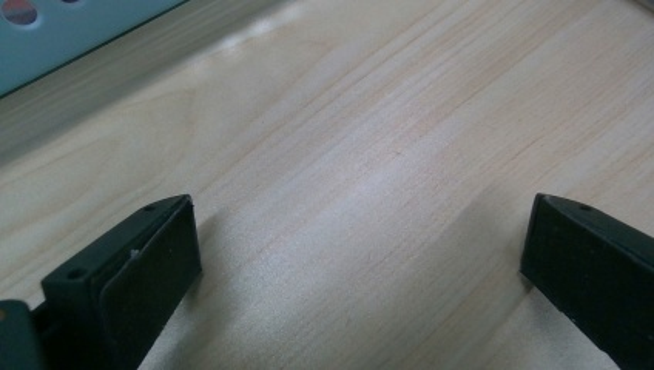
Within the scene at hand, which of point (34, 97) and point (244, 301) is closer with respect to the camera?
point (244, 301)

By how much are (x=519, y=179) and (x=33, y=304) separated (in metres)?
0.147

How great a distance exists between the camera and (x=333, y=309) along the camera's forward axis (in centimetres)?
9.3

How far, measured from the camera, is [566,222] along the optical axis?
7.0cm

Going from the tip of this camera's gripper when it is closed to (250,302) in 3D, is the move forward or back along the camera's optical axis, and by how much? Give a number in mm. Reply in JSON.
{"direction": "back", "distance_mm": 20}

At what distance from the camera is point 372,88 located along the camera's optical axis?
12.0 centimetres

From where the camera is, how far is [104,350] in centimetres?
5.5

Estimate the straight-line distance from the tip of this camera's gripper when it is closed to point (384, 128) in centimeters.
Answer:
2.8

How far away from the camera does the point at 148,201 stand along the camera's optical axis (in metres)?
0.104

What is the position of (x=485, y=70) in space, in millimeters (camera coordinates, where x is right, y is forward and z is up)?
(58, 123, 43)

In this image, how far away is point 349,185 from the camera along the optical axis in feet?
0.348

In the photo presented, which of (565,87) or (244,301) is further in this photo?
(565,87)

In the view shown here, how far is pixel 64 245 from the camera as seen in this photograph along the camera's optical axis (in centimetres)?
9.8

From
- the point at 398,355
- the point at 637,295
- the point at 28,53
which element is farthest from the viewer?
the point at 28,53

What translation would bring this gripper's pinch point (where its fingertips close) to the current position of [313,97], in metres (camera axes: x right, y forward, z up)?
(-0.014, 0.005, 0.038)

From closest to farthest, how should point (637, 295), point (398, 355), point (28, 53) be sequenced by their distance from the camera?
point (637, 295) < point (398, 355) < point (28, 53)

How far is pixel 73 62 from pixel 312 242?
4.39 inches

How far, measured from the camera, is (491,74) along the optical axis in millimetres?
123

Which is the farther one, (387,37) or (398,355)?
(387,37)

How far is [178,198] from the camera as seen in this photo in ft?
0.256

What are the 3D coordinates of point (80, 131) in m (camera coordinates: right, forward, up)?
(-0.083, 0.112, 0.018)

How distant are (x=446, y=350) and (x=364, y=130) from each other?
7.0cm

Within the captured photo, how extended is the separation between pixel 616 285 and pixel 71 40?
0.166m

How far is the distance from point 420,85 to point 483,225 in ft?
0.176

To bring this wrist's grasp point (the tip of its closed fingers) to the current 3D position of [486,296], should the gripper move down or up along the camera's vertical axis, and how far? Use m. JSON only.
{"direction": "down", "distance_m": 0.024}

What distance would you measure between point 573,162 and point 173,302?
0.125 meters

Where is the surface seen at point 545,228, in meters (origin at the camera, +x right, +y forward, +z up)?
(0.050, 0.076, -0.010)
